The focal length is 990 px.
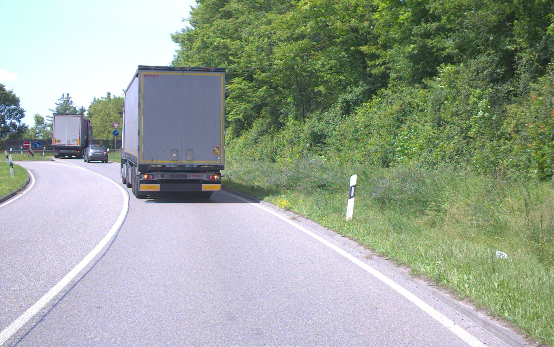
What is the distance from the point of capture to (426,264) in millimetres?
12087

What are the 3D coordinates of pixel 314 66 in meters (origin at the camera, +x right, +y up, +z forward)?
(1.77, 4.62, 44.67)

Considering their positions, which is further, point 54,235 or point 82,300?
point 54,235

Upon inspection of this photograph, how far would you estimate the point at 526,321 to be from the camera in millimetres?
7988

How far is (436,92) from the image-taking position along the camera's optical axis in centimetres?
2893

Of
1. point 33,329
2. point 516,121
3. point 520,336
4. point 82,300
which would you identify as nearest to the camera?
point 520,336

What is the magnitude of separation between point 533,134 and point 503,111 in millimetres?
1918

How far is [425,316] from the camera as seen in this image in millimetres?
9271

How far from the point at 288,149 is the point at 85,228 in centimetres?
2783

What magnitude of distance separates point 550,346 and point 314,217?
565 inches

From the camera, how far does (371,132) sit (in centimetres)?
3230

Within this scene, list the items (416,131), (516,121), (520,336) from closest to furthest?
(520,336) < (516,121) < (416,131)

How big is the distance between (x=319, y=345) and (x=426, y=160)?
18522mm

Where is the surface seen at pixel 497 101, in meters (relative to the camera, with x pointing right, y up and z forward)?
(4.75, 1.44, 21.10)

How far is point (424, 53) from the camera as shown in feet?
98.1

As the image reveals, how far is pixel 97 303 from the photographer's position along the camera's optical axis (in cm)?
995

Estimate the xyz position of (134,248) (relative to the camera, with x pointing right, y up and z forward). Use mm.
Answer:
(-2202, -1218, 15433)

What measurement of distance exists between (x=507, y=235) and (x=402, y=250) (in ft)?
9.99

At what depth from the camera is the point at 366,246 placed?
15204 millimetres

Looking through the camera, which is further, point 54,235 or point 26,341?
point 54,235

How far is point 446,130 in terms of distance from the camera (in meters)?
25.5

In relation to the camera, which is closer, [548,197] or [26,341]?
[26,341]

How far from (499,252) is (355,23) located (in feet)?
72.9
